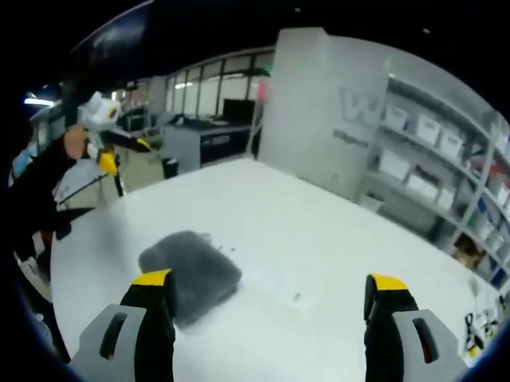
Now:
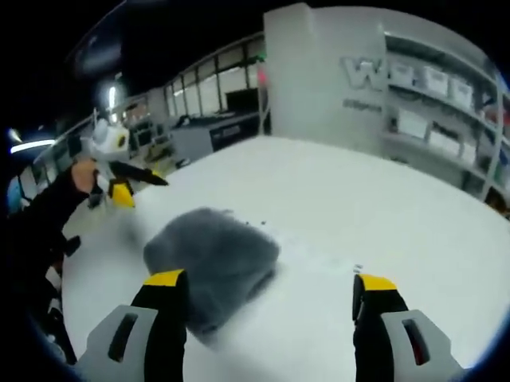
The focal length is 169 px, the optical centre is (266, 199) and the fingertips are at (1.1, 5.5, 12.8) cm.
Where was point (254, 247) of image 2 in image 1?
[222, 269]
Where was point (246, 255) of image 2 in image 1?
[216, 274]
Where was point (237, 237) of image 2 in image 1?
[211, 258]
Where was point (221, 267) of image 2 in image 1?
[198, 280]
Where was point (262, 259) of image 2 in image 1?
[227, 279]
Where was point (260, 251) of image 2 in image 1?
[226, 273]
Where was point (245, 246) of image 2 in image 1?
[215, 266]
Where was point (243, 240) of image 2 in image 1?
[215, 261]
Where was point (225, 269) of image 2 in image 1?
[200, 282]
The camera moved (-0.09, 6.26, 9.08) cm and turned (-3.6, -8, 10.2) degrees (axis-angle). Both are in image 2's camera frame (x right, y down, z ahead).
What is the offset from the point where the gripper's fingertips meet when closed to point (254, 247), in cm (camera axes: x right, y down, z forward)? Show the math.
Match in image 1: (222, 269)
Lens distortion: too large to triangulate
Depth by eye ≈ 22.2 cm
Right of the camera ≈ -1.6 cm
Down from the camera ≈ 6.6 cm
Offset = (right, down, depth) - fingertips = (-1.6, 6.6, 22.2) - (1.1, 5.5, 12.8) = (-2.7, 1.1, 9.4) cm
Is that point where the fingertips would close? no
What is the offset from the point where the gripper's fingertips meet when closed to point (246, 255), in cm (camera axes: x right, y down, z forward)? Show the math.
Match in image 1: (216, 274)
Lens distortion: too large to triangulate
Depth by eye ≈ 21.3 cm
Right of the camera ≈ -2.6 cm
Down from the camera ≈ 7.5 cm
Offset = (right, down, depth) - fingertips = (-2.6, 7.5, 21.3) - (1.1, 5.5, 12.8) = (-3.7, 2.0, 8.5) cm
Is that point where the fingertips would close? no
